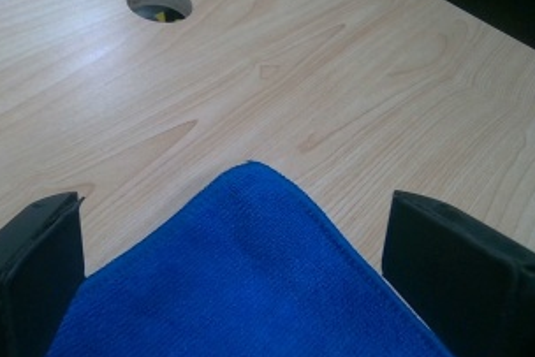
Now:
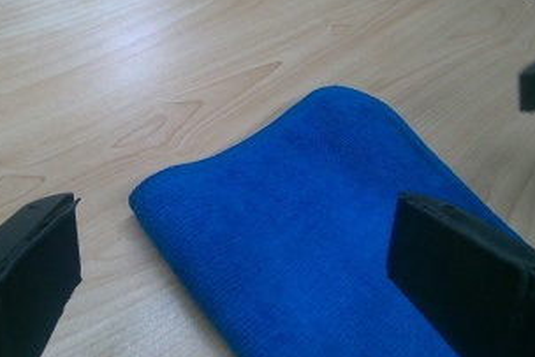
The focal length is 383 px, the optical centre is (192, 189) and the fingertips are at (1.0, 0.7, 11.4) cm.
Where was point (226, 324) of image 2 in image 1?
out of view
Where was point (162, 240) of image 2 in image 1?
out of view
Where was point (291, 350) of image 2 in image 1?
out of view
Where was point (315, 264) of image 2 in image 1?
out of view
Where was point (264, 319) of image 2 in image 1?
out of view
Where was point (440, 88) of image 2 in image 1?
[378, 142]
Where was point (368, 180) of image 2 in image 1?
[285, 287]
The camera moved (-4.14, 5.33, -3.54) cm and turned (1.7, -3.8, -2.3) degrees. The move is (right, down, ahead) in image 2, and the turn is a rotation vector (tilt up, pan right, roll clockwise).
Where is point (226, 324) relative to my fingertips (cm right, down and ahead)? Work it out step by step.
Match in image 1: out of view, so can't triangulate
Estimated depth ≈ 14.6 cm
Right of the camera = (x − centre x) × depth ÷ focal length = (226 − 192) × 14.6 ÷ 383 = 1.3 cm
Down from the camera = (y − centre y) × depth ÷ focal length = (324 − 189) × 14.6 ÷ 383 = 5.1 cm
Offset = (right, down, depth) − fingertips = (1.3, 5.1, 14.6) − (1.0, 0.7, 11.4) = (0.3, 4.4, 3.2) cm
If I closed now, would that point be between the fingertips? no
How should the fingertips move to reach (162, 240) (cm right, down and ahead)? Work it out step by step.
Match in image 1: out of view, so can't triangulate
Estimated depth ≈ 15.9 cm
Right of the camera = (x − centre x) × depth ÷ focal length = (162 − 192) × 15.9 ÷ 383 = -1.2 cm
Down from the camera = (y − centre y) × depth ÷ focal length = (240 − 189) × 15.9 ÷ 383 = 2.1 cm
Offset = (right, down, depth) − fingertips = (-1.2, 2.1, 15.9) − (1.0, 0.7, 11.4) = (-2.2, 1.4, 4.5) cm
If I closed now, would that point be between the fingertips? no
